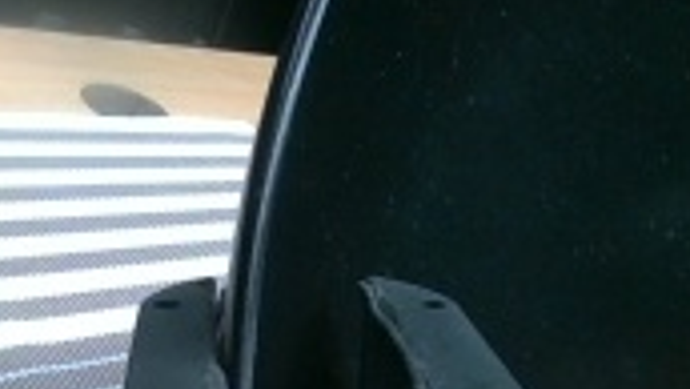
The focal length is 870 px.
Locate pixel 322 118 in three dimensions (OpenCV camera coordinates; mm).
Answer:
(-3, -10, 118)

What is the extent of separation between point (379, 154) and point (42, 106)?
1.052ft

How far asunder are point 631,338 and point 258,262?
0.382 feet

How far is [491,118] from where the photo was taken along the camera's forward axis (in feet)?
0.525

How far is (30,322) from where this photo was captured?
272 millimetres

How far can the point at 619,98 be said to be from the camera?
0.606 ft

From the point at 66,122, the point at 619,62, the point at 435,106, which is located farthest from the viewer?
the point at 66,122

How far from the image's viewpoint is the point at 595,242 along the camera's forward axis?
18.1 cm

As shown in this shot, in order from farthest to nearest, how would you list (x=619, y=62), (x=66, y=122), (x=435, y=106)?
(x=66, y=122) → (x=619, y=62) → (x=435, y=106)

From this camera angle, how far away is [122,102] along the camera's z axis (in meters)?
0.459

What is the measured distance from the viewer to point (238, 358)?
0.090 metres

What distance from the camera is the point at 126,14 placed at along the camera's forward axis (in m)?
2.461

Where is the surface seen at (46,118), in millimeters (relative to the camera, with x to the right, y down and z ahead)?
(-142, -37, 405)

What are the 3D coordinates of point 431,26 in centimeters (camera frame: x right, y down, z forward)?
(1.2, -2.6, 14.3)

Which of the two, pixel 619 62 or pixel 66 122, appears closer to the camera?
pixel 619 62

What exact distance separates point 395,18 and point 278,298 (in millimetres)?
52

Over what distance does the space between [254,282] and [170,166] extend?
13.17 inches

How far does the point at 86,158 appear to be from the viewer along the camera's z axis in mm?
386

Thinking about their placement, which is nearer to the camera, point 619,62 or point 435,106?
point 435,106

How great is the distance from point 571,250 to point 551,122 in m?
0.025

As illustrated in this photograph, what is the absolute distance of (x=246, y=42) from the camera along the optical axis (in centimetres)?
155.6

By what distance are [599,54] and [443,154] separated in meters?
0.049
